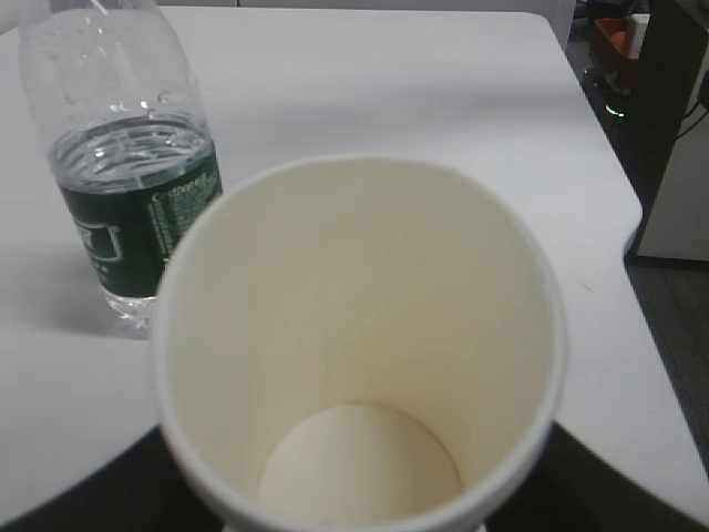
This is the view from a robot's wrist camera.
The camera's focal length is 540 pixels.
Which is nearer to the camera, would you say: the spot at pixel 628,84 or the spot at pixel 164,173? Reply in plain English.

The spot at pixel 164,173 is closer to the camera.

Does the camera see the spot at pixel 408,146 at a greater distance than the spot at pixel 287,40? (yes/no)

No.

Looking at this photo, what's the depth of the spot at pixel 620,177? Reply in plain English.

35.0cm.

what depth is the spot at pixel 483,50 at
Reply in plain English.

It's 54.7cm away.

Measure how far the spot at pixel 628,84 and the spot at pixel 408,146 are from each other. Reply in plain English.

169.9cm or so.

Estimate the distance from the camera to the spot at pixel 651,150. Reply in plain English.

About 133.6cm from the camera.

